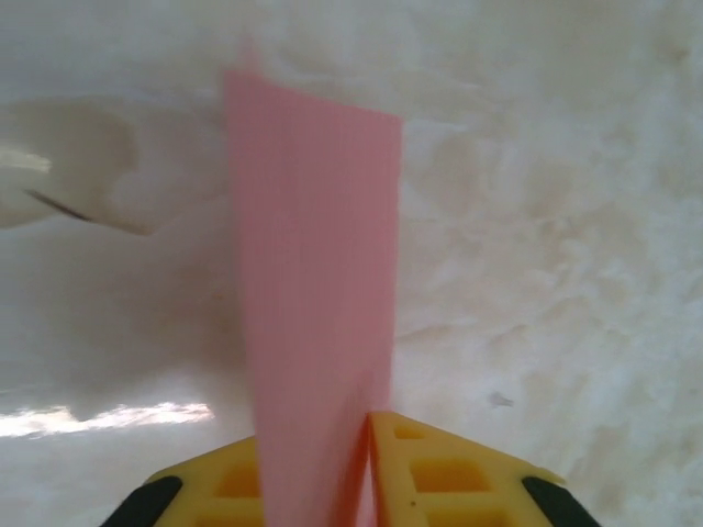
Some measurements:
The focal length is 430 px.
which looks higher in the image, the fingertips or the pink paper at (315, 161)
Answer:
the pink paper at (315, 161)
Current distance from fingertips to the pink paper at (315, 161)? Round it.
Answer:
7 centimetres
